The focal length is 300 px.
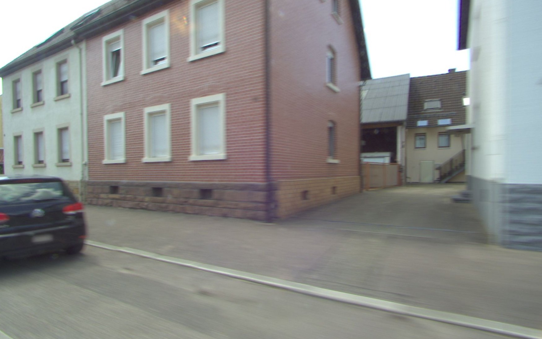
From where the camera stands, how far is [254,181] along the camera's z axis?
8271 mm

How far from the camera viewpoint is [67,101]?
13.5 metres

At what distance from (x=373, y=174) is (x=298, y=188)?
1017 cm

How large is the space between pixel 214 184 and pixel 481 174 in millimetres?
7807

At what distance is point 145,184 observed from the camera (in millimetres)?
10566

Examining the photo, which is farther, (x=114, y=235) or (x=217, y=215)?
(x=217, y=215)

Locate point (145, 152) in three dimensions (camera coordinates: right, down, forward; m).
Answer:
(-4.43, -0.56, 10.62)

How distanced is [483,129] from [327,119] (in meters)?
5.23

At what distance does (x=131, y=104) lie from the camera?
11.1 meters

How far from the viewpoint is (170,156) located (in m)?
10.0

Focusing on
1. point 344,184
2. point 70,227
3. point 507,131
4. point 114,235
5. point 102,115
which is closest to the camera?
point 70,227

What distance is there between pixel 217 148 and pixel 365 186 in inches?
432

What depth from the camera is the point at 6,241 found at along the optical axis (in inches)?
168

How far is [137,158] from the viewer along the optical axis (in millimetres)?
10932

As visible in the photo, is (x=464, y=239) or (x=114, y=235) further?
(x=114, y=235)

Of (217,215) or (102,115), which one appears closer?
(217,215)

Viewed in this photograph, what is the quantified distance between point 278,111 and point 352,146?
7690mm

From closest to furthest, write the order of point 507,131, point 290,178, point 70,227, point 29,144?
point 70,227 → point 507,131 → point 290,178 → point 29,144

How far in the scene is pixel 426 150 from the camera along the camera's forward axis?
25952mm

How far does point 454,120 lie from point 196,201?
22853 millimetres

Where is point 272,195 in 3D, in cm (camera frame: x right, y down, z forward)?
(4, 68, 813)

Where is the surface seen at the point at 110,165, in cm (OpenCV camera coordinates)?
(-630, -16, 1177)

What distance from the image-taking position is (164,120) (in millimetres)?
10399
